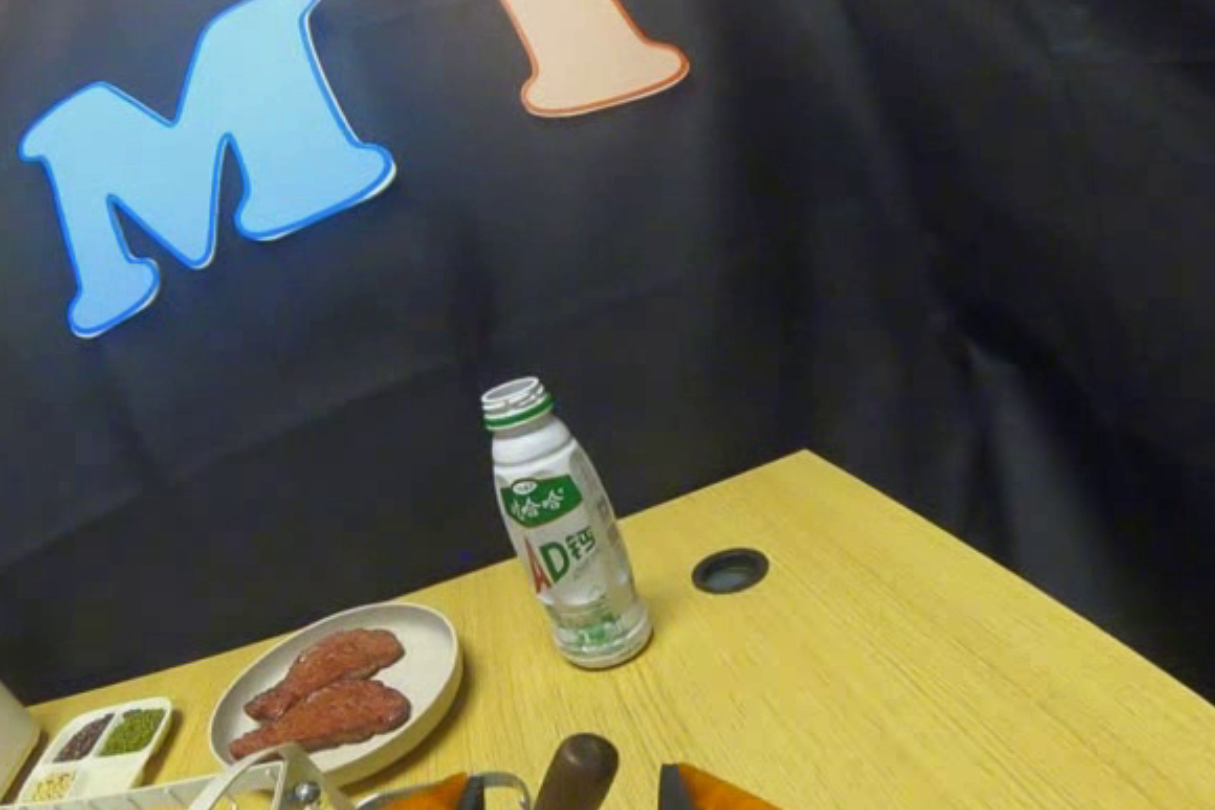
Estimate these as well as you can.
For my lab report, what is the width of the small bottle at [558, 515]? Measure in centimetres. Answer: 5.6 cm wide.
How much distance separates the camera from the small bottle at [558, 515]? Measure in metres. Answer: Somewhere near 0.348 m.
